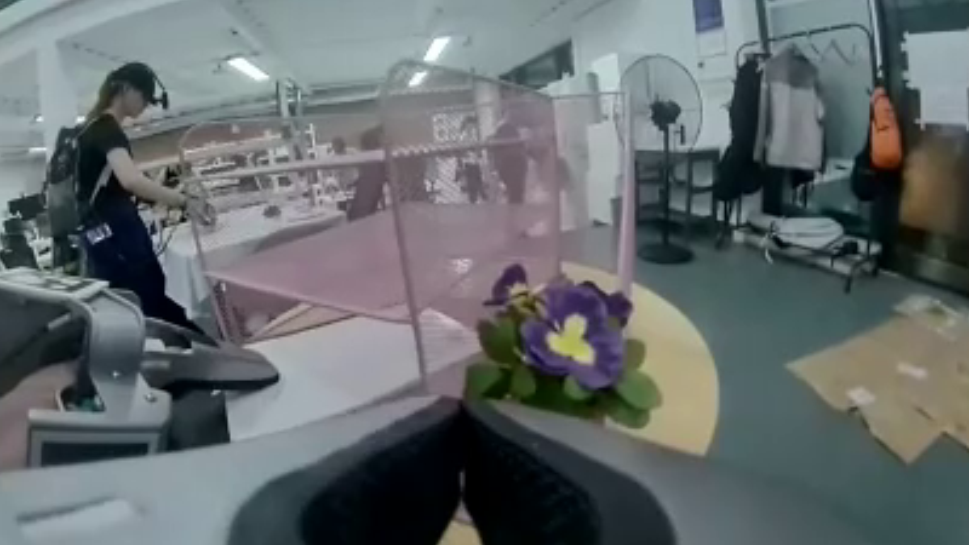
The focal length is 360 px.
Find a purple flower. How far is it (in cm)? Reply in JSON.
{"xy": [577, 342], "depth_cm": 19.6}
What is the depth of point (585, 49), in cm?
410.6
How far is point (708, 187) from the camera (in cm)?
261.0
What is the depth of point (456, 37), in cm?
445.5
